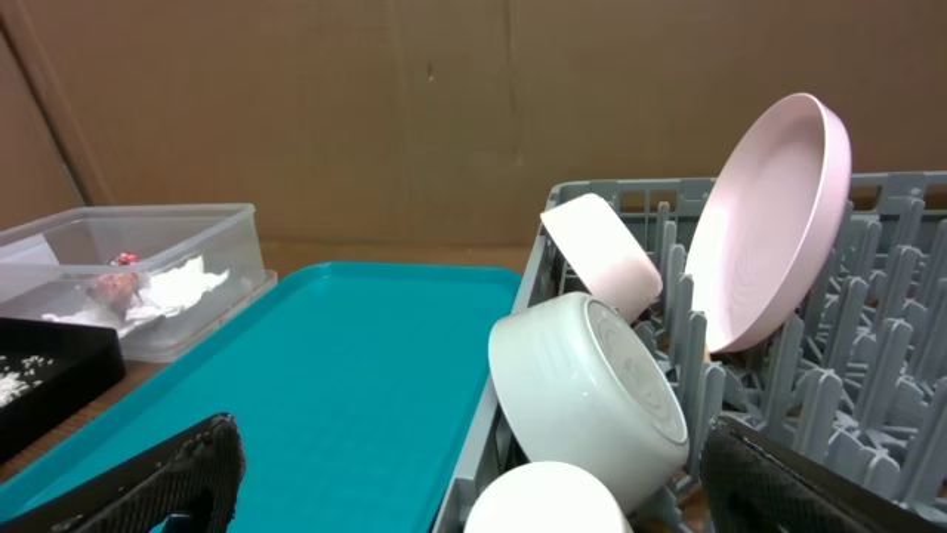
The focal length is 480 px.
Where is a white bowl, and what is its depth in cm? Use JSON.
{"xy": [589, 406], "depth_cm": 20.1}
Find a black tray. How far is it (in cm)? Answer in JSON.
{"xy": [24, 422], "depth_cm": 38.4}
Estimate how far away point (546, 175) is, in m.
0.602
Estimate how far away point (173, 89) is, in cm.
71.8
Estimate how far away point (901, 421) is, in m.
0.294
